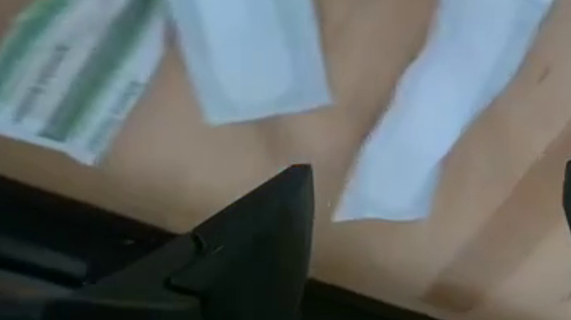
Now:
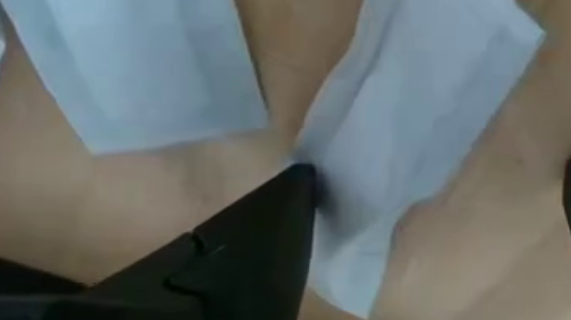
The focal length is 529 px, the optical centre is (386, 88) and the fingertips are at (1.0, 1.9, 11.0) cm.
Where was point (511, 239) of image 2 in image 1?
[499, 187]
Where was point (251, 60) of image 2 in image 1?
[322, 57]
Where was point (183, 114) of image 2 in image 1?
[276, 94]
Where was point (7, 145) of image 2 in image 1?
[148, 122]
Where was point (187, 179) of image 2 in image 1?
[271, 143]
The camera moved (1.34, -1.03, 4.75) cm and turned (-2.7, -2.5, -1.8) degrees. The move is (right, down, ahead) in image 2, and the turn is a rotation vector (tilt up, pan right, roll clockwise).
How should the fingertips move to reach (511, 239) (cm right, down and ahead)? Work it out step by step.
In image 1: (499, 187)
Lens distortion: small
Without the rotation = (499, 187) rotated by (2.7, 2.5, 1.8) degrees = (520, 166)
Shift in y = 166 - 239 = -73 px
Pixels from centre = 166 - 88 = 78 px
Depth = (focal length * move down - pixels from centre * move ahead) / shift = (529 * (-1.03) - 78 * 4.75) / (-73) = (-544.87 - 370.5) / (-73) = -915.37 / (-73) = 12.5 cm
Right of the camera = (x - centre x) * depth / focal length = (511 - 386) * 12.5 / 529 = 3.0 cm
Down from the camera = (y - centre y) * depth / focal length = (239 - 88) * 12.5 / 529 = 3.6 cm
Offset = (right, down, depth) - fingertips = (3.0, 3.6, 12.5) - (1.0, 1.9, 11.0) = (2.0, 1.7, 1.5) cm
Between the fingers? no
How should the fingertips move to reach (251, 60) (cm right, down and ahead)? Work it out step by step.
In image 1: (322, 57)
Lens distortion: small
Without the rotation = (322, 57) rotated by (2.7, 2.5, 1.8) degrees = (347, 30)
Shift in x = 347 - 251 = 96 px
Pixels from centre = 347 - 386 = -39 px
Depth = (focal length * move right - pixels from centre * move ahead) / shift = (529 * 1.34 - (-39) * 4.75) / 96 = (708.86 - (-185.25)) / 96 = 894.11 / 96 = 9.3 cm
Right of the camera = (x - centre x) * depth / focal length = (251 - 386) * 9.3 / 529 = -2.4 cm
Down from the camera = (y - centre y) * depth / focal length = (60 - 88) * 9.3 / 529 = -0.5 cm
Offset = (right, down, depth) - fingertips = (-2.4, -0.5, 9.3) - (1.0, 1.9, 11.0) = (-3.4, -2.4, -1.7) cm
Between the fingers? no
